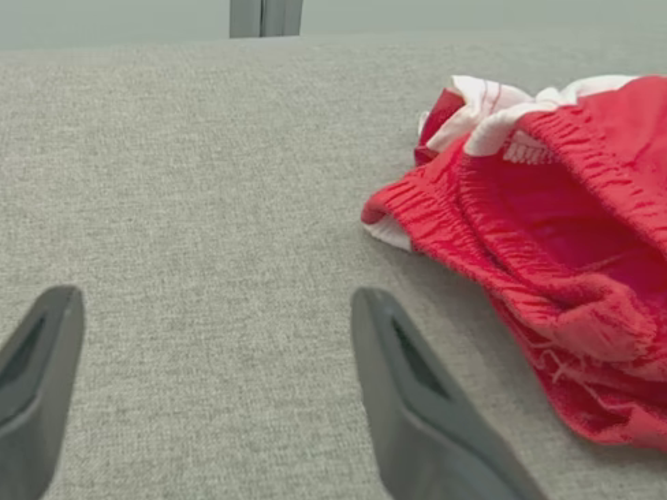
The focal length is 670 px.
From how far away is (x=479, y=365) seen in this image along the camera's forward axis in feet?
0.654

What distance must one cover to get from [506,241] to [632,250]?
0.030 meters

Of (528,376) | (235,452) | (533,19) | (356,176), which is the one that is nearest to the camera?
(235,452)

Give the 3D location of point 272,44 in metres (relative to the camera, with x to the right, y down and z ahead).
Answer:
(-0.034, -0.116, 0.382)

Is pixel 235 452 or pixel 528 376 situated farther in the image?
pixel 528 376

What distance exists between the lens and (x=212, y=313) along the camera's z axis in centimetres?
19.9

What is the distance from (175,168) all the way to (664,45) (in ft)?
1.013

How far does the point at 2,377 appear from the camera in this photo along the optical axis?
78 millimetres

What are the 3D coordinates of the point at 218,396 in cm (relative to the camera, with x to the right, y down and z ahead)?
(-3.1, 4.0, 17.7)

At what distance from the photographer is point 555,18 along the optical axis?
0.785m

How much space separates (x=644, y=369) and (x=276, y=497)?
0.090 metres

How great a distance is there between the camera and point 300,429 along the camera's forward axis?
17.4cm

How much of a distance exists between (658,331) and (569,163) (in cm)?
4.9

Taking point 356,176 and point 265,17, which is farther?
point 265,17

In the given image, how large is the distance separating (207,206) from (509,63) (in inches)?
8.16

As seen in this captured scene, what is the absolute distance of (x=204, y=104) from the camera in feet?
0.992

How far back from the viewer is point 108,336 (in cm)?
18.7

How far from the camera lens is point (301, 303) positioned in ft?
0.680

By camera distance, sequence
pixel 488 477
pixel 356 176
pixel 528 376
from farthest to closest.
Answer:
pixel 356 176 → pixel 528 376 → pixel 488 477

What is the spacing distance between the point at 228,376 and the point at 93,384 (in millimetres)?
37

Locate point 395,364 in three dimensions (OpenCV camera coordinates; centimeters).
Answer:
(0.8, 1.5, 9.1)

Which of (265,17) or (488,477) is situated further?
(265,17)

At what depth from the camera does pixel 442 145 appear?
0.234 meters
